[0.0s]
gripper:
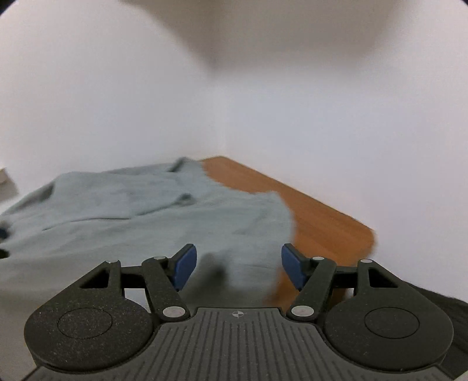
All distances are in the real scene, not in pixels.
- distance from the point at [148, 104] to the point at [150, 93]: 3 cm
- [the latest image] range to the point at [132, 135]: 44 cm
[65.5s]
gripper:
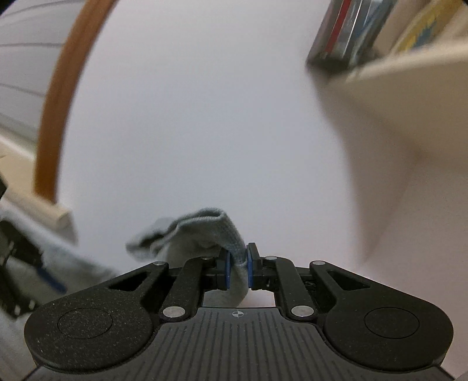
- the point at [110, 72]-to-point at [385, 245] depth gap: 6 cm
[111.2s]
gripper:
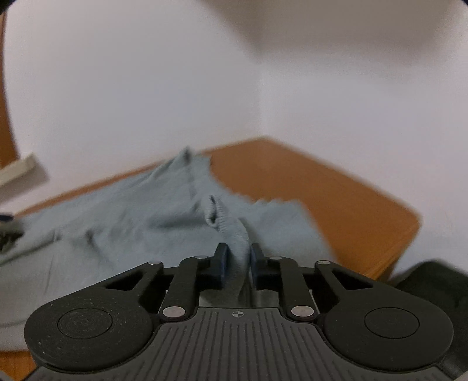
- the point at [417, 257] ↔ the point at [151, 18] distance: 69 cm
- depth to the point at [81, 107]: 36 cm
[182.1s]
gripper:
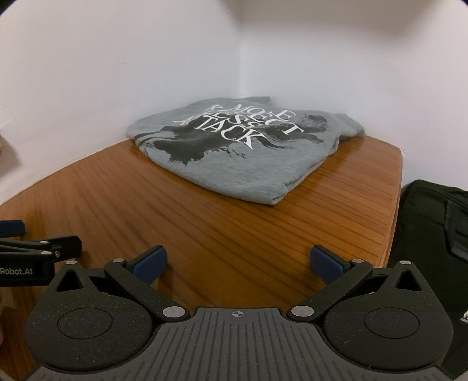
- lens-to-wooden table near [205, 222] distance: 18 cm
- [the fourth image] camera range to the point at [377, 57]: 29 cm
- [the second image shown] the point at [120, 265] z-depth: 36 cm
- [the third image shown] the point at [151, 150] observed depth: 49 cm
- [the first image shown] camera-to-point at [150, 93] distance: 42 cm
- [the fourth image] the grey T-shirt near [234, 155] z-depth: 24 cm
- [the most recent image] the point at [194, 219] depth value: 18 cm
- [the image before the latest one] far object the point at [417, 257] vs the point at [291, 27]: the point at [291, 27]
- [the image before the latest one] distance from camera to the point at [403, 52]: 19 cm
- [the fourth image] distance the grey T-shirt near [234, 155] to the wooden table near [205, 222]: 9 cm
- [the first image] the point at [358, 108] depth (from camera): 26 cm
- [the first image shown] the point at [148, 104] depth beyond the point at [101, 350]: 39 cm
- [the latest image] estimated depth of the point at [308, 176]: 24 cm
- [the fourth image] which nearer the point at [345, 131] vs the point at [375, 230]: the point at [375, 230]
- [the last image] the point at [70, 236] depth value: 13 cm
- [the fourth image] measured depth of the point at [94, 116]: 30 cm
